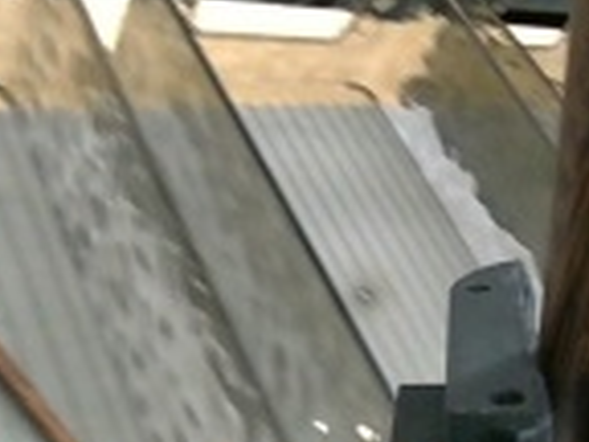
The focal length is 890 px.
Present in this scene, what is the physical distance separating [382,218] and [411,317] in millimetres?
56

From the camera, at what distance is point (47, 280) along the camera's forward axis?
33.0 centimetres

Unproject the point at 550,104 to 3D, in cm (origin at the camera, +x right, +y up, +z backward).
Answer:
(12.7, 5.8, -42.8)

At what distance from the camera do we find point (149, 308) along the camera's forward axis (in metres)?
0.293

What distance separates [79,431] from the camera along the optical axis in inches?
11.67

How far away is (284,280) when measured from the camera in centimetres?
29.8

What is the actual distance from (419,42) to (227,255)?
0.186m

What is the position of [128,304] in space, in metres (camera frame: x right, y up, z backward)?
(-0.052, -0.028, -0.306)

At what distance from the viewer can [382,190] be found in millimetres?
437

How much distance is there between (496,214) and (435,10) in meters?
0.106

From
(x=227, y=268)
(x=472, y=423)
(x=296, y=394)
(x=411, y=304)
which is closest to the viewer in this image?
(x=472, y=423)

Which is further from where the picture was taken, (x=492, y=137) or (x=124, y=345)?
(x=492, y=137)

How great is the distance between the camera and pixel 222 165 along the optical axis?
0.321m

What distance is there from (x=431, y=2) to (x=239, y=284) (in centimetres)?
19.5

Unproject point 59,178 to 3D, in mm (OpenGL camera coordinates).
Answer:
(-82, 15, -345)

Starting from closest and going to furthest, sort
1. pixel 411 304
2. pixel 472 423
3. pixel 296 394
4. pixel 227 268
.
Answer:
pixel 472 423, pixel 296 394, pixel 227 268, pixel 411 304

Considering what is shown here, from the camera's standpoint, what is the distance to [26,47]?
360 millimetres

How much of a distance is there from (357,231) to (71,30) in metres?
0.150

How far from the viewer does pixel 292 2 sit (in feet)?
1.364

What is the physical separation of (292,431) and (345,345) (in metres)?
0.047

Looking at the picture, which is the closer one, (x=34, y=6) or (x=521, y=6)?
(x=34, y=6)

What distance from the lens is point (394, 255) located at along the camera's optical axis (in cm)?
41.0

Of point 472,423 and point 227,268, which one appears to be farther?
point 227,268
